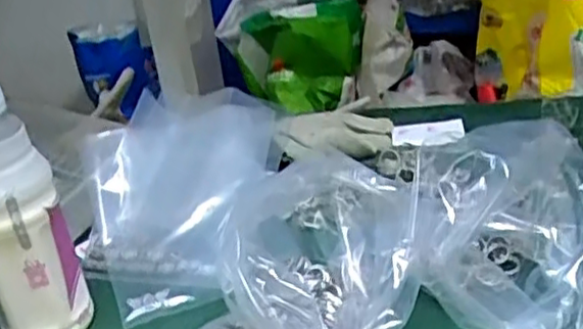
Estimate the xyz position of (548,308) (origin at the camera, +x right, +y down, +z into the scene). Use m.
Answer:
(0.166, 0.093, 0.460)

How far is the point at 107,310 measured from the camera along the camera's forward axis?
56.0 cm

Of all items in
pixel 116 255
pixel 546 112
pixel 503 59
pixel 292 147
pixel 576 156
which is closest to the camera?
pixel 576 156

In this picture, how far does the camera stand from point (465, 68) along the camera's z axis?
1811 millimetres

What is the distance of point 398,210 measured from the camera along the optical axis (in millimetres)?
484

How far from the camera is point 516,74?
1.653 meters

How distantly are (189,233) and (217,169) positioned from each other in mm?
84

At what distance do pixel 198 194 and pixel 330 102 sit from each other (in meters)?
1.033

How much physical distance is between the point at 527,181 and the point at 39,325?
35.7 cm

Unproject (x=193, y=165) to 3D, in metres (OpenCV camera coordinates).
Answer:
(-0.089, 0.000, 0.657)

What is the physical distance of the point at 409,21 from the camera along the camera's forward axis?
5.502 feet

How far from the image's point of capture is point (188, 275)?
1.901 feet

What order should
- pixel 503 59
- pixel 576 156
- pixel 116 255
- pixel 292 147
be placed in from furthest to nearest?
pixel 503 59 → pixel 292 147 → pixel 116 255 → pixel 576 156

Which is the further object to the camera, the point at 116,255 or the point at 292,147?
the point at 292,147

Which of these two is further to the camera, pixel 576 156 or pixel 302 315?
pixel 576 156

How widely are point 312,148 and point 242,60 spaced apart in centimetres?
104.6

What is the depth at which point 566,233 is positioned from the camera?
494 millimetres

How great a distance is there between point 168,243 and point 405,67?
111.8cm

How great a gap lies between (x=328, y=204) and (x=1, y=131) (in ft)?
0.742

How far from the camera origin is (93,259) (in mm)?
609

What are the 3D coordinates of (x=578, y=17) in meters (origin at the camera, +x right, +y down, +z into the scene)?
(0.620, -0.316, 1.545)

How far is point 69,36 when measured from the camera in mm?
2123

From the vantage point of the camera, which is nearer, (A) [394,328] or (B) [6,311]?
(A) [394,328]
